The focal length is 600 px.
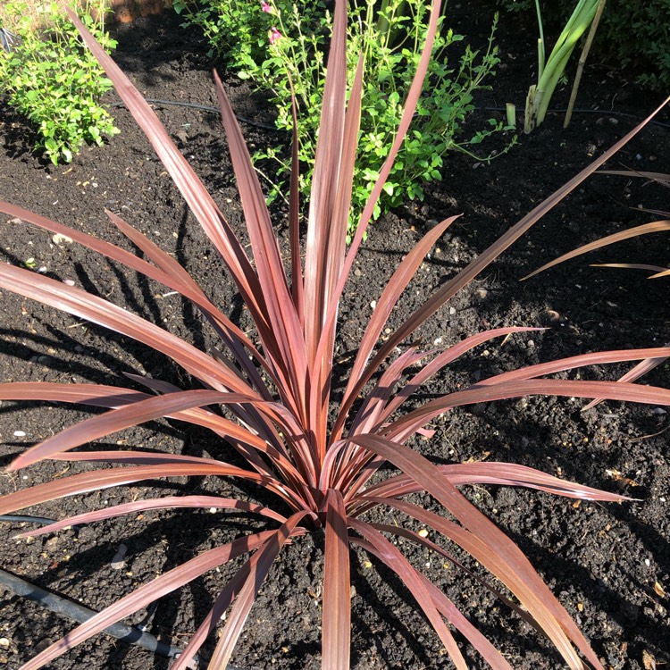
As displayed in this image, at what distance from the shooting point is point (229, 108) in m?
0.98

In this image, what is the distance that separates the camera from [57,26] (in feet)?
8.10

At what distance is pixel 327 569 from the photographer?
0.90 meters

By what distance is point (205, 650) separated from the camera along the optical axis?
1.27 m

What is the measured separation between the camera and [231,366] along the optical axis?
4.74ft

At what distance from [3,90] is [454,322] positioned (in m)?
2.14

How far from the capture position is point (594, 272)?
2035 mm

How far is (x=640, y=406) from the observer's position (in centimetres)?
168

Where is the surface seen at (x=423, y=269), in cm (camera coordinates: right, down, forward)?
(31, -23, 210)

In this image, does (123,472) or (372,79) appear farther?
(372,79)

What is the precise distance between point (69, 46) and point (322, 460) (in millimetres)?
2213

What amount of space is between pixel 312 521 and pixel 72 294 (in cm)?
81

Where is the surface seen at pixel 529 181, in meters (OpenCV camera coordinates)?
(0.76, -0.60, 2.34)

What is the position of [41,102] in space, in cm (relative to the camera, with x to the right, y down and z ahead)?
(-110, -87, 224)

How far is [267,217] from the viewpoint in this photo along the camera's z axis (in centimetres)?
105

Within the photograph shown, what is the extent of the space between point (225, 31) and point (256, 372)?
2.26 metres

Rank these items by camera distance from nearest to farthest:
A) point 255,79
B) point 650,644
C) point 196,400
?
point 196,400 < point 650,644 < point 255,79

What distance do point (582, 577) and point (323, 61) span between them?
8.12 feet

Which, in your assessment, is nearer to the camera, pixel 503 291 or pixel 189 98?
pixel 503 291

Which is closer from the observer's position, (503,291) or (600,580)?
(600,580)

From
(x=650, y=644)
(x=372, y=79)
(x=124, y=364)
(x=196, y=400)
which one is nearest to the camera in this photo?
(x=196, y=400)

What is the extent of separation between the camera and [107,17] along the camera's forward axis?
347cm

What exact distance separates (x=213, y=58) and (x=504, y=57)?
1.49 m
